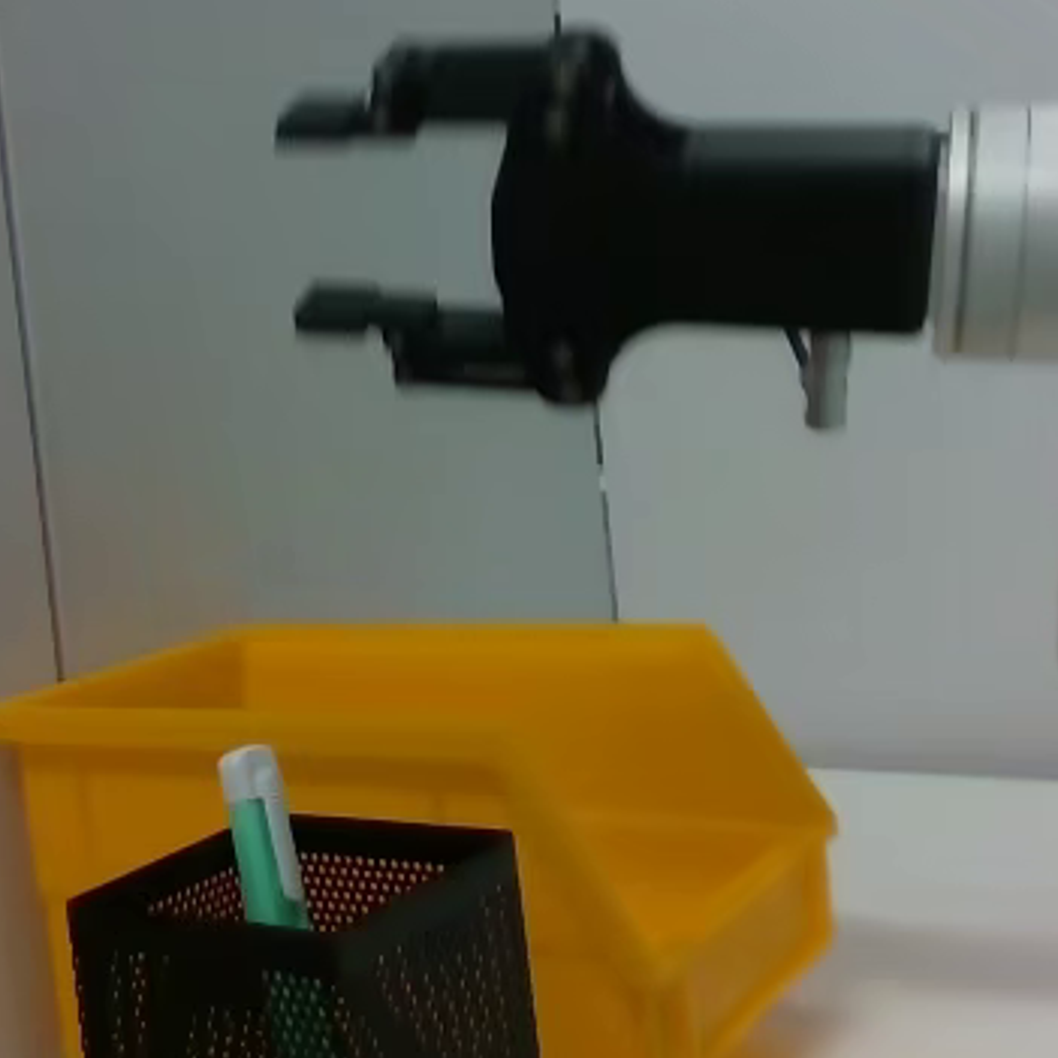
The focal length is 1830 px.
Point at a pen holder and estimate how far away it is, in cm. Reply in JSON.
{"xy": [384, 1017], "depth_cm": 35.9}
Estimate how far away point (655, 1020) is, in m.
0.455
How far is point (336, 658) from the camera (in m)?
0.644
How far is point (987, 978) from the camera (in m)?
0.584
